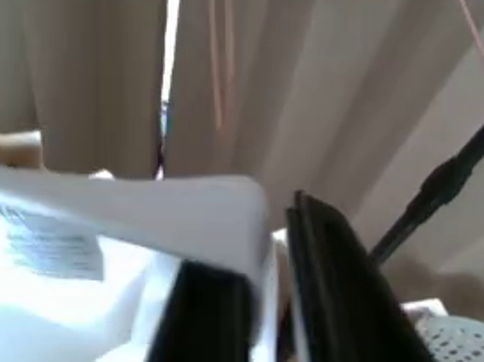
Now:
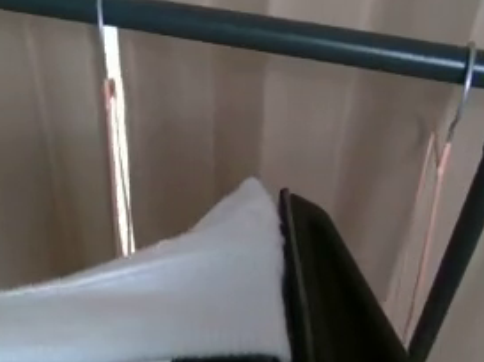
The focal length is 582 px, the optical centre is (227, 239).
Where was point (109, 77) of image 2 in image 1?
out of view
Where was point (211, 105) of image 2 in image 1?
out of view
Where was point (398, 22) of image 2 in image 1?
out of view
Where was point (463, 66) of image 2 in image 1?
out of view
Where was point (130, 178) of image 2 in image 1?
out of view
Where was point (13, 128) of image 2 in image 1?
out of view
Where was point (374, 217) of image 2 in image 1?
out of view
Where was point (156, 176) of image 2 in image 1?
out of view
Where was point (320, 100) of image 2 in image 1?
out of view
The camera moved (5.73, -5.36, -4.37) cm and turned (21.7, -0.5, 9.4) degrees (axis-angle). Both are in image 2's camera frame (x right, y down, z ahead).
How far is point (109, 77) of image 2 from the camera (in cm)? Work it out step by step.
Match in image 1: out of view, so can't triangulate
Estimated depth ≈ 69.9 cm
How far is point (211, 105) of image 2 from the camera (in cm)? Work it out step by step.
Match in image 1: out of view, so can't triangulate
Estimated depth ≈ 73.3 cm
